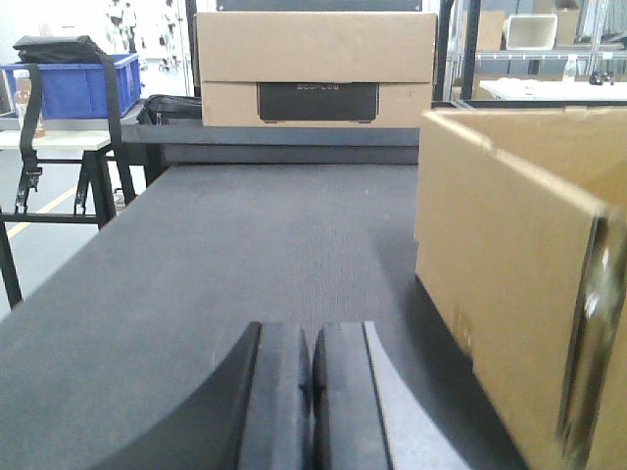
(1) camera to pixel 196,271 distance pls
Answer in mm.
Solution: 607
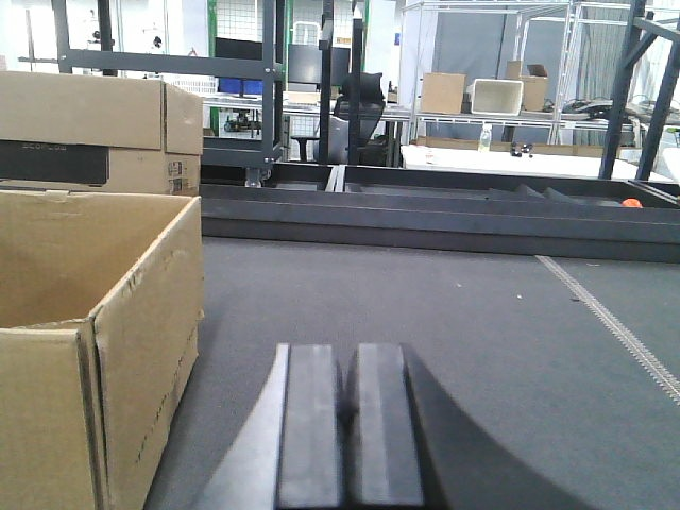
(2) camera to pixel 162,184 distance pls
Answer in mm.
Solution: 1051
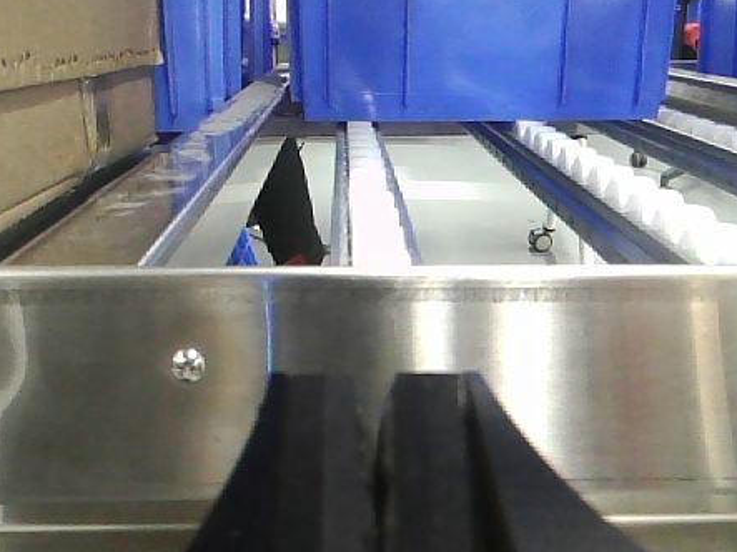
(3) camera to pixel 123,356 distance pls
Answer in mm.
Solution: 236
